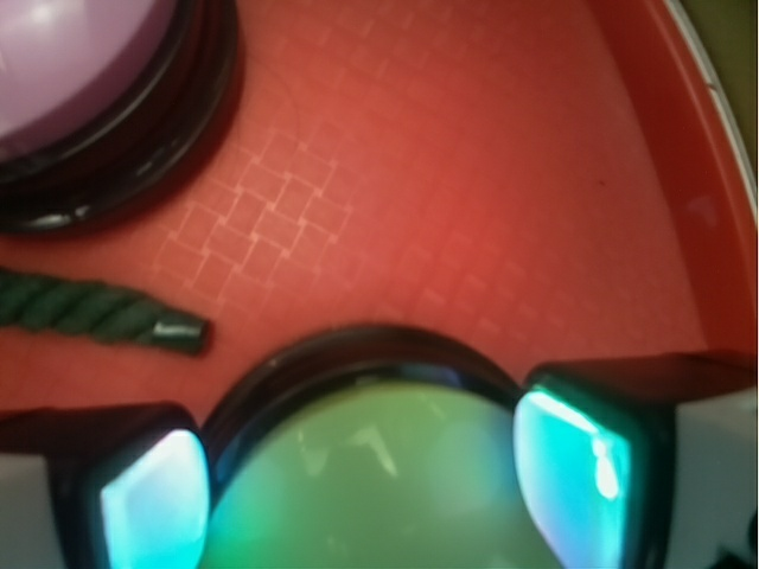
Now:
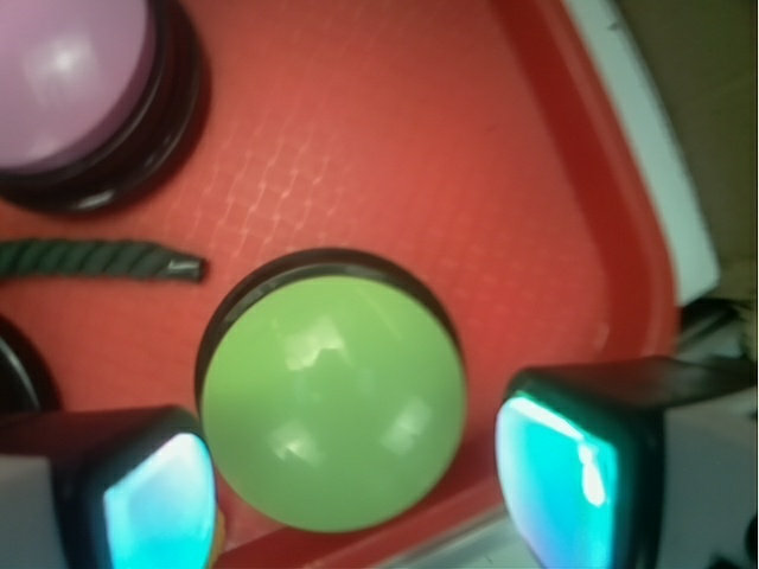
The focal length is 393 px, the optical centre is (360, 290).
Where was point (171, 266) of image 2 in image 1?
[158, 328]
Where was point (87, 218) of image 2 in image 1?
[38, 242]
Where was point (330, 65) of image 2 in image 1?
[410, 72]
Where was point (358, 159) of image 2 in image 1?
[436, 201]
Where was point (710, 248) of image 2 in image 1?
out of view
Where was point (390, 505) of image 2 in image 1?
out of view
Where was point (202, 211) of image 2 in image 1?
[211, 250]
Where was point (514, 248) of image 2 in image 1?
[618, 339]
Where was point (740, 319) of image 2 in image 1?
out of view
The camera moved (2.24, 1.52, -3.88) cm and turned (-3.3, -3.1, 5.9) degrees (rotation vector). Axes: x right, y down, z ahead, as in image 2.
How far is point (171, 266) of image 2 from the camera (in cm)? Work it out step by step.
Same point in image 1: (158, 328)
Lens distortion: small
Without the rotation = (158, 328) rotated by (3.3, 3.1, -5.9) degrees = (189, 323)
Parallax in y = 323 - 266 = 57 px
Pixels from centre = 323 - 290 = 33 px
Depth = (focal length × move down - pixels from centre × move ahead) / parallax = (393 × 1.52 - 33 × (-3.88)) / 57 = (597.36 - (-128.04)) / 57 = 725.4 / 57 = 12.7 cm
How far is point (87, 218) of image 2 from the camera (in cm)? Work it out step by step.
Same point in image 1: (38, 242)
Lens distortion: too large to triangulate
Estimated depth ≈ 12.6 cm
